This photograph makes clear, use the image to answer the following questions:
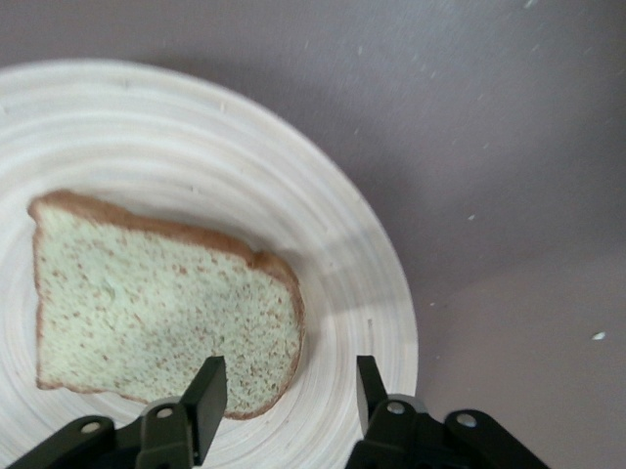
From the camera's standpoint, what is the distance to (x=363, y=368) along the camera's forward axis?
14.3 cm

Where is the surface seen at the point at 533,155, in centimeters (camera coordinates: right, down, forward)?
(11.5, -4.2, 19.8)

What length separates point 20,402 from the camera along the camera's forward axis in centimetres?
23.1

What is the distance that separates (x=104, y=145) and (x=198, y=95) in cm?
5.7

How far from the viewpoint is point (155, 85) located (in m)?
0.16

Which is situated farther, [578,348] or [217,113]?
[578,348]

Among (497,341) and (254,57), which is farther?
(497,341)

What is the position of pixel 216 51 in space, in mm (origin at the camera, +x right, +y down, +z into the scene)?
(-50, -94, 191)

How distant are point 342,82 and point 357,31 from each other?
25mm

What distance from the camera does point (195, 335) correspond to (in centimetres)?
19.9

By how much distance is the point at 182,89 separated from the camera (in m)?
0.16

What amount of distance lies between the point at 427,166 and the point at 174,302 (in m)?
0.15

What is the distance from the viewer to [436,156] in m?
0.20

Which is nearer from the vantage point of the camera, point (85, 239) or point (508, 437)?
point (508, 437)

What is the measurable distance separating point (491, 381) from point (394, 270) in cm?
12.3

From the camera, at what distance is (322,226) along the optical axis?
178 mm

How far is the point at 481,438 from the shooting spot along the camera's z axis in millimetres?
97
